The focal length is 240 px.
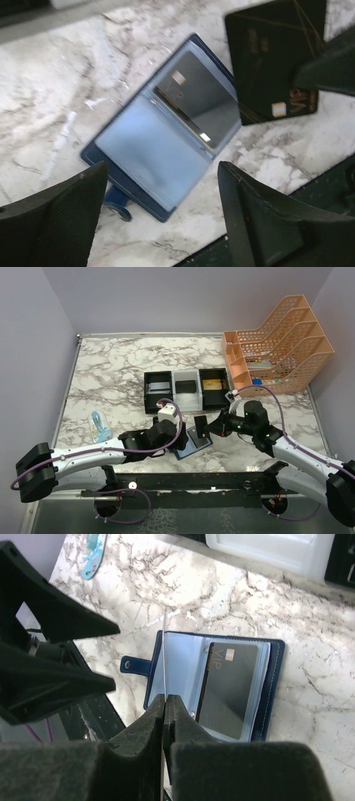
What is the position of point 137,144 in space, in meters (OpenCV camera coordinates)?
(-0.036, 0.010, 0.215)

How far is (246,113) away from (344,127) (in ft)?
0.74

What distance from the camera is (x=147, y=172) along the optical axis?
0.715ft

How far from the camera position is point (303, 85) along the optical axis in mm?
152

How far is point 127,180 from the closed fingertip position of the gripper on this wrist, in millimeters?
78

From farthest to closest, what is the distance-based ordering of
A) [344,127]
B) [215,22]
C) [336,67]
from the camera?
[344,127]
[215,22]
[336,67]

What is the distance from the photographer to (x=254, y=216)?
87 millimetres

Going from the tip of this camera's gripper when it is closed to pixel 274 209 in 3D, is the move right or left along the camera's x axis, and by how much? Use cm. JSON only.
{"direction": "right", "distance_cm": 4.0}

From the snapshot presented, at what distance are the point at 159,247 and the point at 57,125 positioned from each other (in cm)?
14.8

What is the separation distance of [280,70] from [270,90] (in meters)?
0.01

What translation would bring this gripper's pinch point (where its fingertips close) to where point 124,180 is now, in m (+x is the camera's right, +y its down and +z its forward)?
(-0.038, 0.021, 0.065)

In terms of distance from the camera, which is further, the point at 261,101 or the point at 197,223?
the point at 197,223

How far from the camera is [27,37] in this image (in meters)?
0.19

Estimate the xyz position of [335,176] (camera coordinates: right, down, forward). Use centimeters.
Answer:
(20.7, 5.6, 31.5)

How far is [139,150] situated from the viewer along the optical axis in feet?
0.71

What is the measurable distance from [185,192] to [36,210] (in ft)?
0.55

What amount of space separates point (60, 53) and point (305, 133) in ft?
0.92

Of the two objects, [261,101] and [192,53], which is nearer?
[261,101]

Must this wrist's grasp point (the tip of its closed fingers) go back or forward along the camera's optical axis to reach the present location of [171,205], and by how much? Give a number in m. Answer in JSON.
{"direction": "forward", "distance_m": 0.076}

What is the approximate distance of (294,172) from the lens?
0.29 metres

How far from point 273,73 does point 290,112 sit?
0.03m

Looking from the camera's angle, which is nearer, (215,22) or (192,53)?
(192,53)

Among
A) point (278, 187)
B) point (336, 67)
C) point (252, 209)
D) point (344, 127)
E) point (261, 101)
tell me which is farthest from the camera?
point (344, 127)

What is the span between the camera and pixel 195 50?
23.5 cm

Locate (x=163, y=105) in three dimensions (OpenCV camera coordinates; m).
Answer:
(-0.013, -0.027, 0.225)

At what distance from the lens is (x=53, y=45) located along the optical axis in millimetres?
200

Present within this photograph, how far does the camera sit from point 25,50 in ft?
0.63
